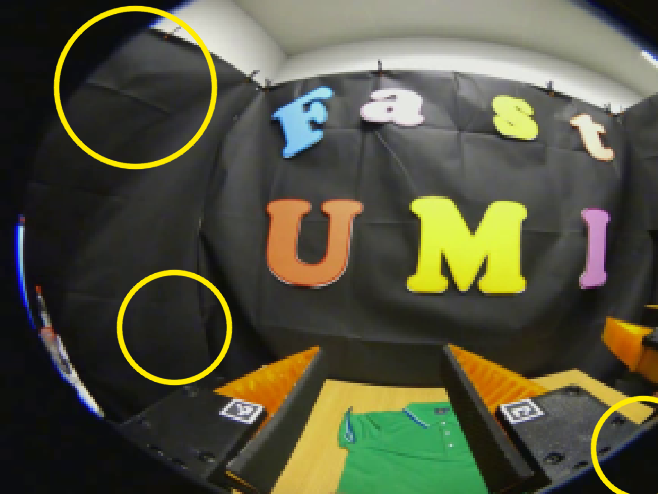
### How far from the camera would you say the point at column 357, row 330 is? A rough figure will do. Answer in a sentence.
The estimated depth of the point at column 357, row 330 from the camera is 62 cm.

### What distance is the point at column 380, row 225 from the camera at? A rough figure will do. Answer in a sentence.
The z-distance from the camera to the point at column 380, row 225 is 66 cm.

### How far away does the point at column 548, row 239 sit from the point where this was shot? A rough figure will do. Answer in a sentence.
Relative to the camera, the point at column 548, row 239 sits at a depth of 46 cm.

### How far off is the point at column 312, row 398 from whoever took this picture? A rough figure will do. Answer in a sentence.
From the lens, the point at column 312, row 398 is about 11 cm away.

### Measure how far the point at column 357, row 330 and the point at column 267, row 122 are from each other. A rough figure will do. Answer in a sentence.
The segment joining the point at column 357, row 330 and the point at column 267, row 122 has a length of 96 cm.

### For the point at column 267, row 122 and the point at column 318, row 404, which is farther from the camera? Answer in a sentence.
Of the point at column 267, row 122 and the point at column 318, row 404, the one farther from the camera is the point at column 267, row 122.

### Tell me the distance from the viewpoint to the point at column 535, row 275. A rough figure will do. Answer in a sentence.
The camera sees the point at column 535, row 275 at a depth of 47 cm.

